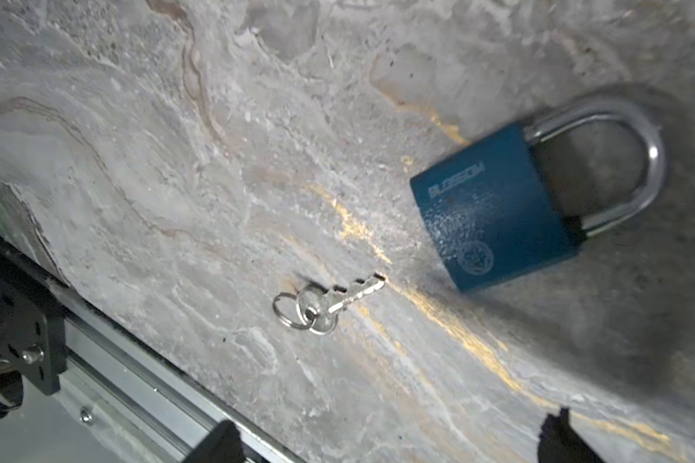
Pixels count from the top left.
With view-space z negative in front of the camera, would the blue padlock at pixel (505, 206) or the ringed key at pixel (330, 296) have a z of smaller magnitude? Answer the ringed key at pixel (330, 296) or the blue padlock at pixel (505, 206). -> The blue padlock
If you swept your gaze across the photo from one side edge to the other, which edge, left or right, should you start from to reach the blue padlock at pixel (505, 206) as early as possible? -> Right
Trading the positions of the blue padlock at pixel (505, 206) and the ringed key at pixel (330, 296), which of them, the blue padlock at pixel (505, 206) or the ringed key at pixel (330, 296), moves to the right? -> The ringed key
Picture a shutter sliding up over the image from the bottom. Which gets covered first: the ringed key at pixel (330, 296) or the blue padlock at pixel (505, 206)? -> The ringed key
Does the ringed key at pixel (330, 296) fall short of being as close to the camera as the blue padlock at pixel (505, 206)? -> Yes
